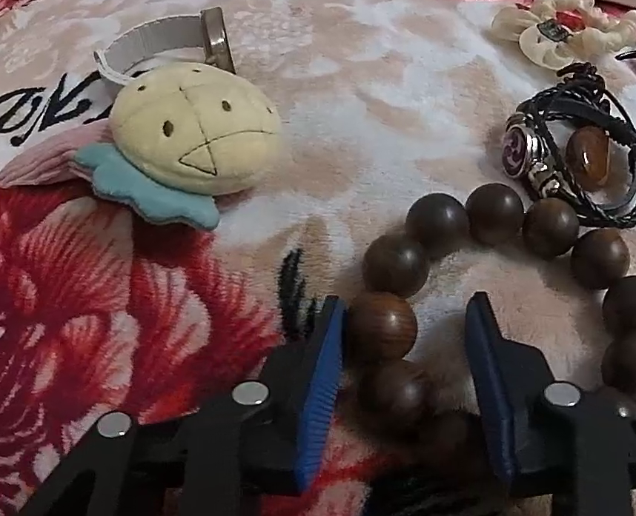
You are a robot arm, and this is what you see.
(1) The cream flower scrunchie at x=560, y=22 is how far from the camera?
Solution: About 8.4 in.
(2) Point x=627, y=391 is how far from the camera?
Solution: About 3.8 in.
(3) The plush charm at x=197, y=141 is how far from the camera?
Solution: About 5.1 in.
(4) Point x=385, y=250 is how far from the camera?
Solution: About 5.0 in.
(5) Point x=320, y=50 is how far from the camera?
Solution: About 8.5 in.
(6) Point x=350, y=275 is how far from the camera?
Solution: About 5.4 in.
